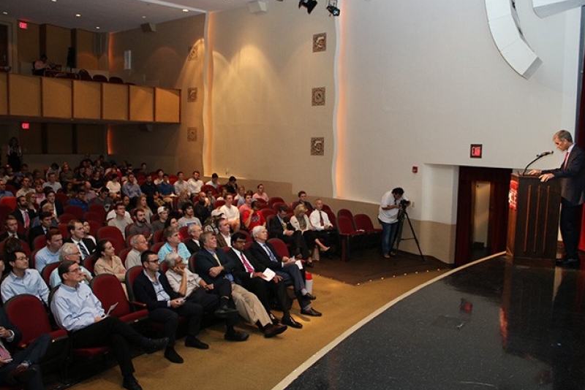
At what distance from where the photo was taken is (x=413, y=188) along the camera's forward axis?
29.7ft

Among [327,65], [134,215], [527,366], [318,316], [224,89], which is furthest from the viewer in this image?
[224,89]

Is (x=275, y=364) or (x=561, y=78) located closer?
(x=275, y=364)

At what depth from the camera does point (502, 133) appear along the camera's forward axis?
7812 mm

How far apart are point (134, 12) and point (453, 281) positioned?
11242 millimetres

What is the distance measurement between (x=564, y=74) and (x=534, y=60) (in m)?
0.44

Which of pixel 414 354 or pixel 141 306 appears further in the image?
pixel 141 306

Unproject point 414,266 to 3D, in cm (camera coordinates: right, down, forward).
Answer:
(193, 112, 845)

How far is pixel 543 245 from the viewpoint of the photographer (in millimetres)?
4985

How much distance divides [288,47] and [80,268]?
767 centimetres

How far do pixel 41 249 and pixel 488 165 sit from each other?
20.1ft

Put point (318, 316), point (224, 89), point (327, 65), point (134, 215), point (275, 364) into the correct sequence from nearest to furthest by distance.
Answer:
point (275, 364), point (318, 316), point (134, 215), point (327, 65), point (224, 89)

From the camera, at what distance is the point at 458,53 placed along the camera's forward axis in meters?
8.26

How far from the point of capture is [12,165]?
544 inches

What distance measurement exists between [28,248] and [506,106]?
6484 millimetres

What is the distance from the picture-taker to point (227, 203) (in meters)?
8.62

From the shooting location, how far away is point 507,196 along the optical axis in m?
8.40

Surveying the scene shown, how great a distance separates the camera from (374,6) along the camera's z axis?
9.44 meters

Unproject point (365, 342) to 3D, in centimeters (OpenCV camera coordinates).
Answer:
(46, 92, 338)

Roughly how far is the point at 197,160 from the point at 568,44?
8868 mm

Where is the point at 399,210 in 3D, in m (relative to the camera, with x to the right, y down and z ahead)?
(1.76, 0.26, 8.83)

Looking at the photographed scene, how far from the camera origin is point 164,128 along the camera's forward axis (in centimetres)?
1435

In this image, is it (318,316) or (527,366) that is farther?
(318,316)
